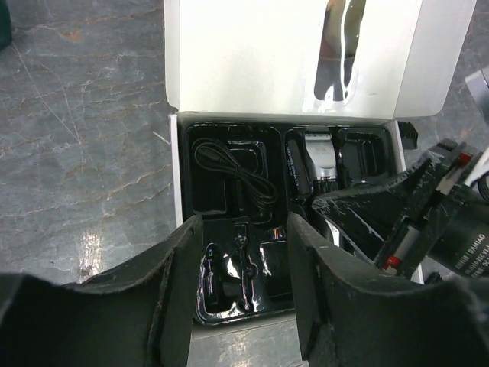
In the photo, the box at column 276, row 68 is found to the right of the gripper.
Depth-wise, along the approach, the box at column 276, row 68 lies in front of the fingers by 196 millimetres.
